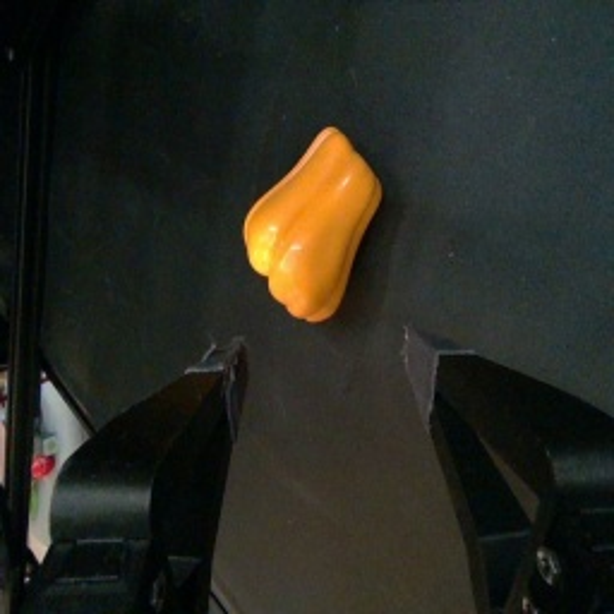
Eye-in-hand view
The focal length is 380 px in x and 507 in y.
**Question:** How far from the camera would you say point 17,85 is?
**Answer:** 28.5cm.

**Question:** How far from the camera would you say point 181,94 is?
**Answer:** 22.5cm.

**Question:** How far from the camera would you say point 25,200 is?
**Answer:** 30.4cm.

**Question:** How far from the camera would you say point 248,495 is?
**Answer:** 21.4cm.

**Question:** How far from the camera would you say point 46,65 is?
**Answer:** 27.8cm.

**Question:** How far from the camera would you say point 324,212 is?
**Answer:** 14.9cm.

